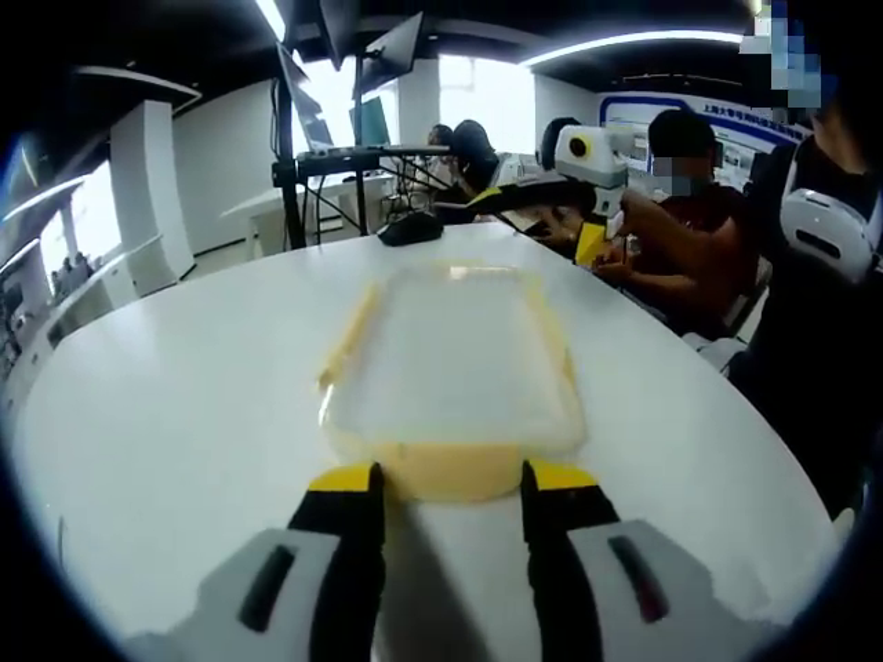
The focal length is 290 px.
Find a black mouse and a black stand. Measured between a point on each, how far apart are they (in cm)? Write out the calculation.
Black mouse: pixel (410, 228), depth ≈ 38.8 cm
Black stand: pixel (351, 152), depth ≈ 39.9 cm
Gap across the image ≈ 18.7 cm
Depth gap = 39.9 - 38.8 = 1.1 cm
Distance = sqrt(gap across the image^2 + depth gap^2) = sqrt(18.7^2 + 1.1^2) = 18.7 cm
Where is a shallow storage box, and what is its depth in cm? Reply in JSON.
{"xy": [449, 366], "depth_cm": 18.4}
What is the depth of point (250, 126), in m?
2.761
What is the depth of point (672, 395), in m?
0.148
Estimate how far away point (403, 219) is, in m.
0.390
